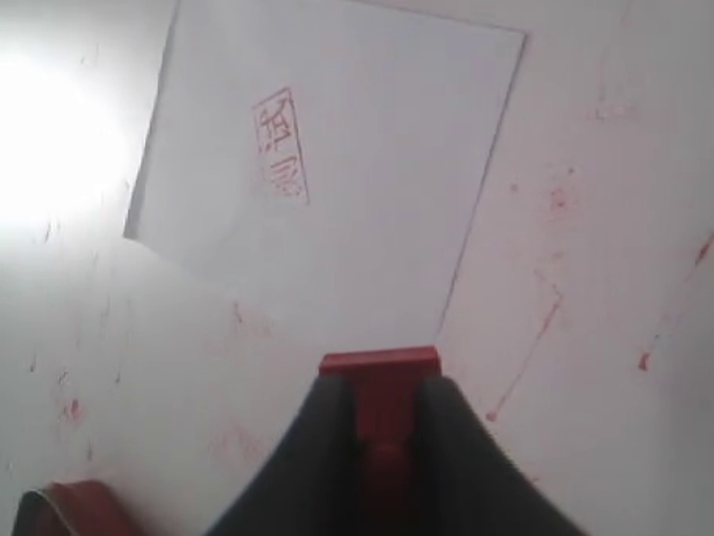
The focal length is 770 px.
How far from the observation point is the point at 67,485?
0.322m

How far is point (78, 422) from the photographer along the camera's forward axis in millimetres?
331

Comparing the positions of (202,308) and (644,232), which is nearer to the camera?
(644,232)

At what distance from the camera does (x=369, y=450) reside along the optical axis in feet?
0.326

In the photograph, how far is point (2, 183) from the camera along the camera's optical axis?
0.382 metres

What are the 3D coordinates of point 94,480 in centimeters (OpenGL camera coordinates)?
(-10.8, -8.7, -32.3)

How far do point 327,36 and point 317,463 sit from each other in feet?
0.564

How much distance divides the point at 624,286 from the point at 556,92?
5.0 centimetres

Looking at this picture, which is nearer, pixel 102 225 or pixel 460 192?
pixel 460 192

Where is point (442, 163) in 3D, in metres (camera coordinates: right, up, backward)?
(0.023, 0.029, -0.209)

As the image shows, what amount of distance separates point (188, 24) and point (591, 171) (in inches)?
6.65

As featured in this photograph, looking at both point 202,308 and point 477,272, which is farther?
point 202,308

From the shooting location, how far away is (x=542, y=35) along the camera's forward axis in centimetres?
19.0

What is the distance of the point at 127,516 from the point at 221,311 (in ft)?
0.331

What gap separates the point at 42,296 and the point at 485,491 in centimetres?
31.2

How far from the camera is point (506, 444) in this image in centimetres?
19.5

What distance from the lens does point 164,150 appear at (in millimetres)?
292

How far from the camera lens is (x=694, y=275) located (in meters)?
0.166

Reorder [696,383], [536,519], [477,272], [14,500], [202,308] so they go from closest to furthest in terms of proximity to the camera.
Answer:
[536,519] < [696,383] < [477,272] < [202,308] < [14,500]

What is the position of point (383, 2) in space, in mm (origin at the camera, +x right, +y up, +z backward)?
(8, 78, -224)

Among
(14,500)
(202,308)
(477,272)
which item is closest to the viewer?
(477,272)

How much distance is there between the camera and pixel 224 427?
10.55 inches

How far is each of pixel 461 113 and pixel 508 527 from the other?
146mm
